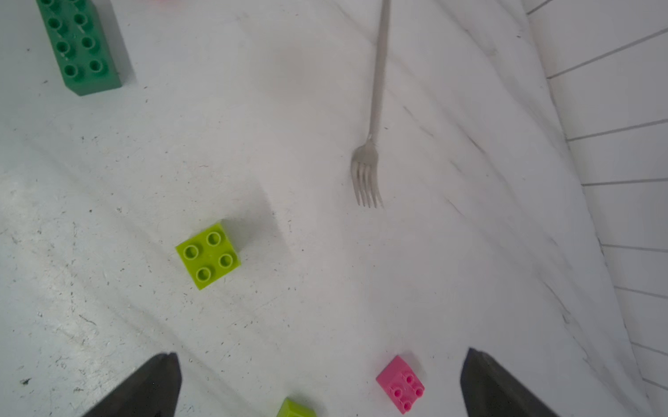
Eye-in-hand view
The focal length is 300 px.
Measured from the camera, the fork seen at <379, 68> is 30.0cm away.
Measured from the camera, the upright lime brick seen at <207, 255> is 21.3cm away.
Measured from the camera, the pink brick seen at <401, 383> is 28.9cm away.
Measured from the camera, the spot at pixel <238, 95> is 25.9cm away.
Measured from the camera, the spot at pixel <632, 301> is 40.4cm away.
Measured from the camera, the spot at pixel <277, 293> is 27.0cm away.
